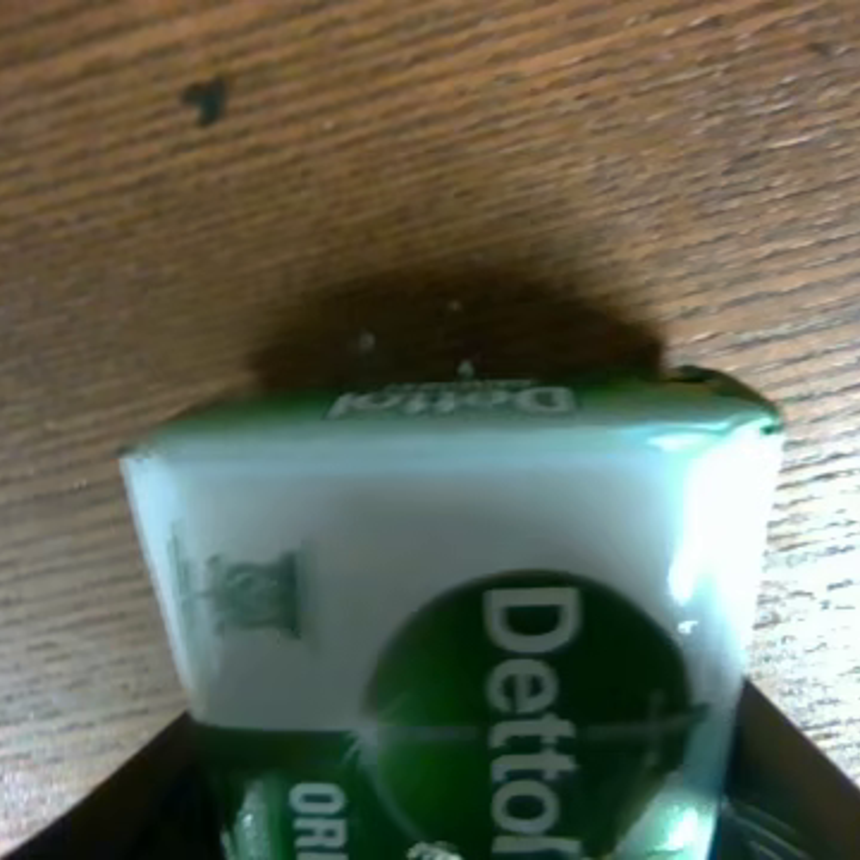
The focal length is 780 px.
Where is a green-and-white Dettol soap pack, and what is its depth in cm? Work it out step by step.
Pixel: (457, 553)
Edge pixels: (163, 615), (751, 615)
Size in pixels = 751 - 163 = 588 px
Physical size ~ 5.1 cm
Distance = focal length * physical size / size in pixels = 780 * 5.1 / 588 = 6.8 cm
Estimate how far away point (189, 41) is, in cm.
7.9
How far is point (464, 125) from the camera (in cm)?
8.0
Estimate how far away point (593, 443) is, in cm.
6.0
